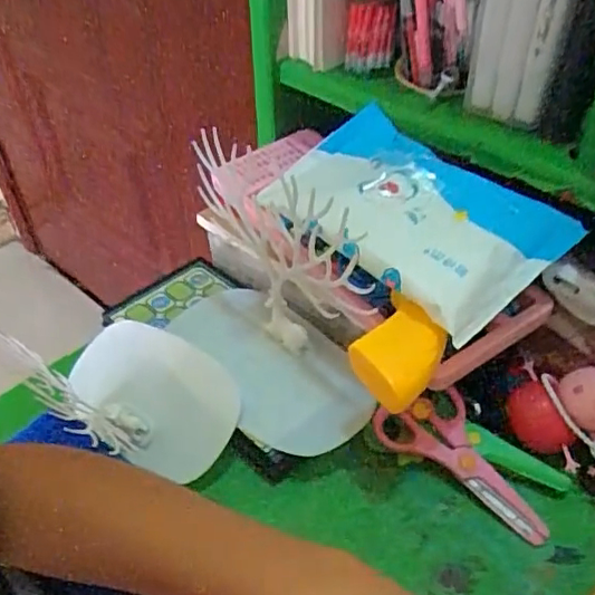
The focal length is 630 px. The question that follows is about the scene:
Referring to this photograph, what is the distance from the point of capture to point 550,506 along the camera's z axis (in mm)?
384

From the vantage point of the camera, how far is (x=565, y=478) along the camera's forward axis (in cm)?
38.4

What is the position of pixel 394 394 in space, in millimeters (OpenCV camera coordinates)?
(53, 53, 338)

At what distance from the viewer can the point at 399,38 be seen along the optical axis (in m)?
0.46

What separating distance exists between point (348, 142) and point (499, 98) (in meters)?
0.10

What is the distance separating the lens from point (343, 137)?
44.4 cm

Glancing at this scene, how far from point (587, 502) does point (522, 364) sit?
3.74 inches

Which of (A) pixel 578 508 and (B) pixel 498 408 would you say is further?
(B) pixel 498 408

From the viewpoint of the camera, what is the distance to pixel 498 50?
1.332ft

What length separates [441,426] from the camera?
0.40 m

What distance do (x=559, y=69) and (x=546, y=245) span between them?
0.339 feet

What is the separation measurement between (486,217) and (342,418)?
149mm

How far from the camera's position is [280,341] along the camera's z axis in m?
0.45

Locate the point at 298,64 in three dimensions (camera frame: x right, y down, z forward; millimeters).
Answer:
(1, -178, 510)

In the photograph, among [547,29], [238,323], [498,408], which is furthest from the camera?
[238,323]

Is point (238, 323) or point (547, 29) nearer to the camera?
point (547, 29)

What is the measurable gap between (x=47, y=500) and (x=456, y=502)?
0.782 ft

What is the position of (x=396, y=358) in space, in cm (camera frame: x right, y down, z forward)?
(5.4, 3.4, 34.0)

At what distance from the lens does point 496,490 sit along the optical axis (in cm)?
37.8

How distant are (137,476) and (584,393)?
0.26m

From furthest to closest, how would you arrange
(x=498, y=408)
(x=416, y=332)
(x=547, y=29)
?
1. (x=498, y=408)
2. (x=547, y=29)
3. (x=416, y=332)

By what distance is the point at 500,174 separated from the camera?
0.41 m

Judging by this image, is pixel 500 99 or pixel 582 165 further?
pixel 500 99
